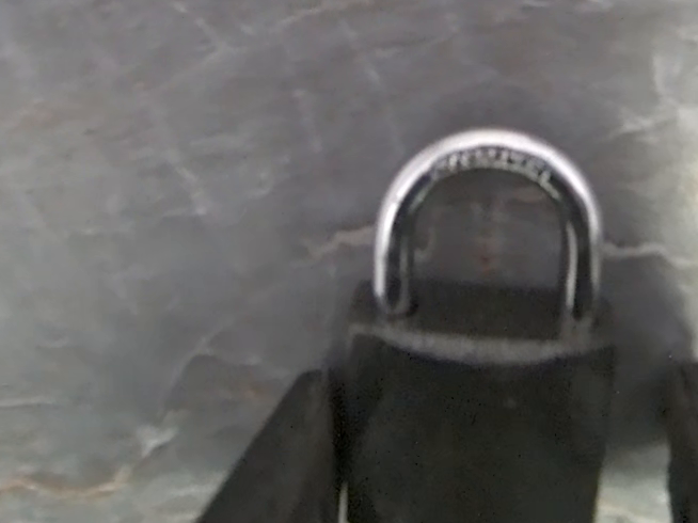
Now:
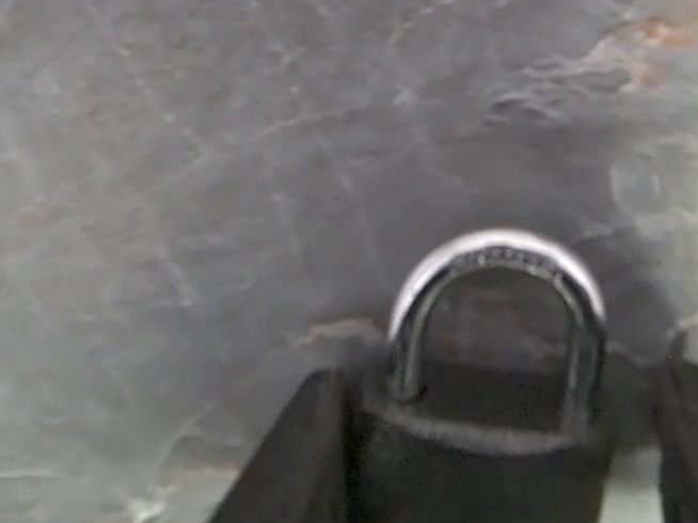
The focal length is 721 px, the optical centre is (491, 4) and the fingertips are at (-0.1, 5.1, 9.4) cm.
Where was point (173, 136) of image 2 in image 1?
[185, 27]
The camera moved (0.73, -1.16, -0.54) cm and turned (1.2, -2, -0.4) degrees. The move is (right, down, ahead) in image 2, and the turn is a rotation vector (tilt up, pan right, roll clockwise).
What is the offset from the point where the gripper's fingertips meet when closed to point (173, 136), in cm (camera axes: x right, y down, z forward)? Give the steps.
Match in image 1: (185, 27)
Lens distortion: small
Corrected for the turn = (185, 27) rotated by (-1.2, 2, 0.4) degrees = (214, 40)
Shift in y = 40 - 136 = -96 px
Pixels from centre = 40 - 4 = 36 px
Depth = (focal length * move down - pixels from centre * move ahead) / shift = (721 * (-1.16) - 36 * (-0.54)) / (-96) = (-836.36 - (-19.44)) / (-96) = -816.92 / (-96) = 8.5 cm
Right of the camera ≈ -3.8 cm
Down from the camera ≈ 1.4 cm
Offset = (right, down, depth) - fingertips = (-3.8, 1.4, 8.5) - (-0.1, 5.1, 9.4) = (-3.7, -3.7, -0.9) cm
Would the fingertips close on that exact spot? no
